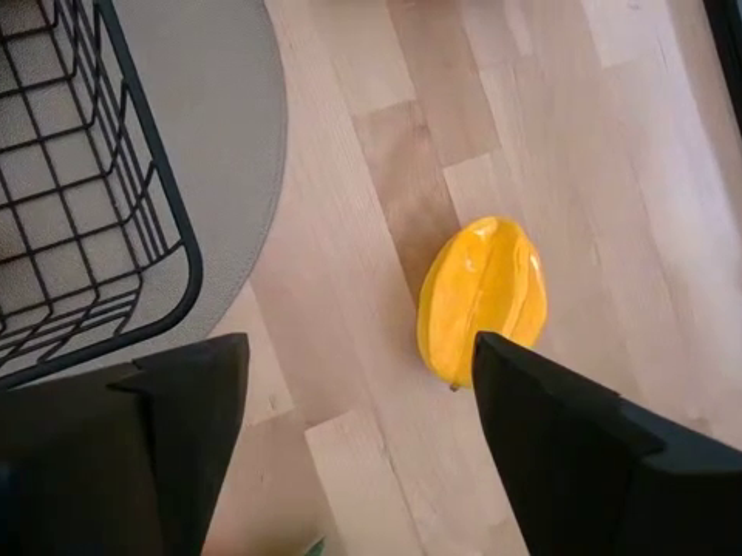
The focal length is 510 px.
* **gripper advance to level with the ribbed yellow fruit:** 16.1 centimetres
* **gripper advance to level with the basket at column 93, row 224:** 17.7 centimetres
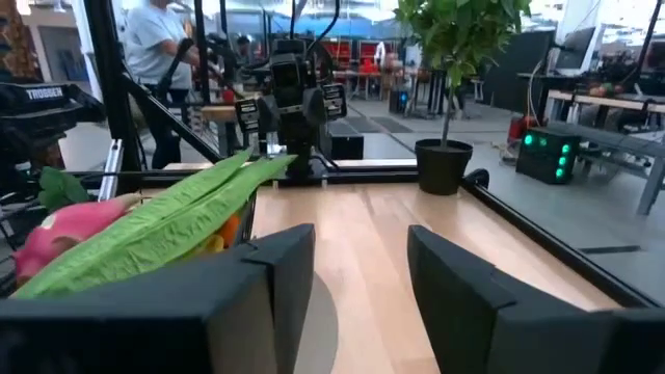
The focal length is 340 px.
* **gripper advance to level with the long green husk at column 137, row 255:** 14.0 centimetres
